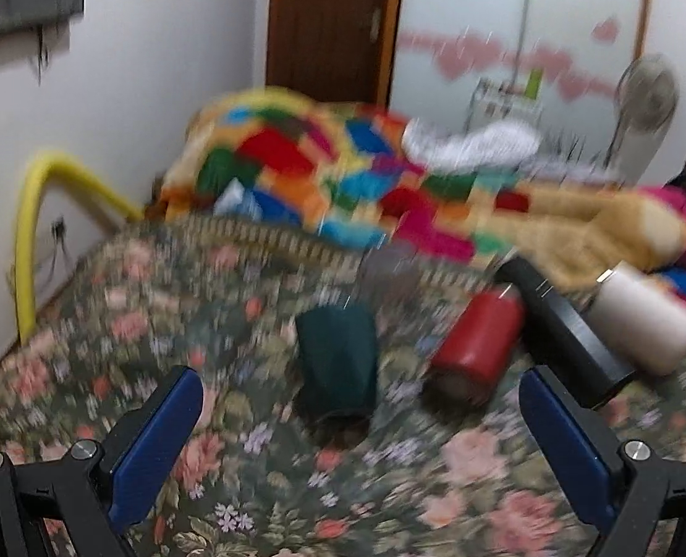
Depth estimate for point [596, 430], please. Give it in cm. A rough figure will do. Leave out the unit.
7
Tell me the distance from the camera to point [329, 172]. Give it in cm. A rough figure will do. Leave out the unit.
83
I'd like the distance from the camera to point [170, 510]. Give it in cm. A rough figure will do. Leave out the unit.
22
Say the depth of point [143, 120]. Give it in cm. A rough figure will do. Leave out the unit.
141
